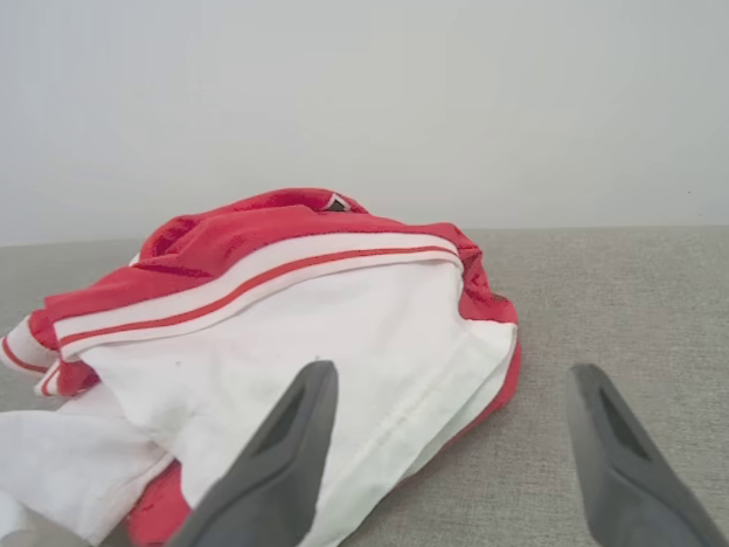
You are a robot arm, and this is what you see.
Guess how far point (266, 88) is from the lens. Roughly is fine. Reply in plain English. That's 24in.
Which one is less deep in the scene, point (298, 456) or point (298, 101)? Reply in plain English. Point (298, 456) sits closer.
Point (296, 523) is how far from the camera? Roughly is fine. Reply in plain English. Approximately 3in.
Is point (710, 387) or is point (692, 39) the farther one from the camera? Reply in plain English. Looks like point (692, 39).
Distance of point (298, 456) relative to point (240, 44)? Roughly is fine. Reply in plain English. They're about 23in apart.
